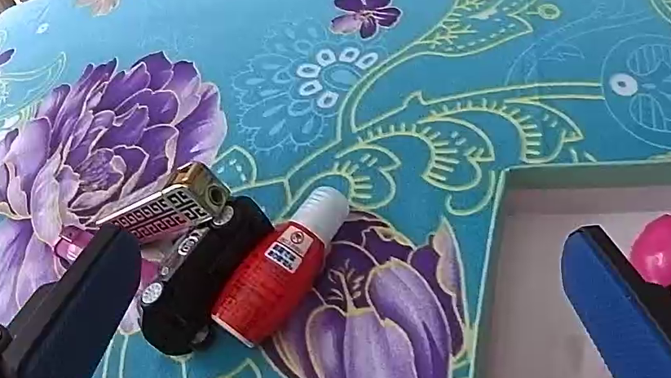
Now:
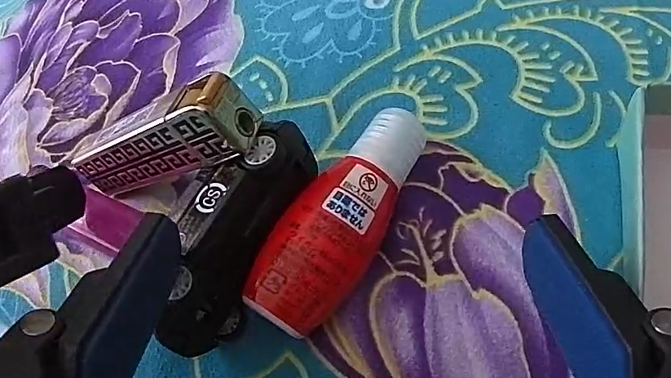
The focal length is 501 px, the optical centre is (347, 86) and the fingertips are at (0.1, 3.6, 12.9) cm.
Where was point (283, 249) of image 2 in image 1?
[238, 283]
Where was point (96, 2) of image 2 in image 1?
[111, 94]
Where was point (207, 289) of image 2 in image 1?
[184, 310]
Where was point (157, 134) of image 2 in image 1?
[157, 203]
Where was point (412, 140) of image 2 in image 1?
[337, 209]
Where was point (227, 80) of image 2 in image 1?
[203, 167]
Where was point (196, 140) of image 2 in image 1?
[183, 208]
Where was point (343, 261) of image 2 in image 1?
[280, 293]
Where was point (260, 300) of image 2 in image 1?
[225, 319]
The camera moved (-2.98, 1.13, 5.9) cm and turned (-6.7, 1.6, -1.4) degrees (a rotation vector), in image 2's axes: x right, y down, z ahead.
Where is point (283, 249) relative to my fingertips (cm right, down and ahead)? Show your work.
Same point in image 1: (238, 283)
Lens distortion: too large to triangulate
Depth ≈ 12.9 cm
Right of the camera ≈ -1.7 cm
Down from the camera ≈ 4.4 cm
From the fingertips = (right, down, depth) − fingertips = (-1.7, 4.4, 12.9) − (0.1, 3.6, 12.9) = (-1.8, 0.8, 0.0) cm
Would the fingertips close on that exact spot? yes
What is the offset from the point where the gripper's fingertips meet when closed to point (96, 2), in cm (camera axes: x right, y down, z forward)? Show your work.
Same point in image 1: (111, 94)
Lens distortion: too large to triangulate
Depth ≈ 24.7 cm
Right of the camera ≈ -13.7 cm
Down from the camera ≈ -4.6 cm
From the fingertips = (right, down, depth) − fingertips = (-13.7, -4.6, 24.7) − (0.1, 3.6, 12.9) = (-13.8, -8.2, 11.8) cm
Would the fingertips close on that exact spot? no
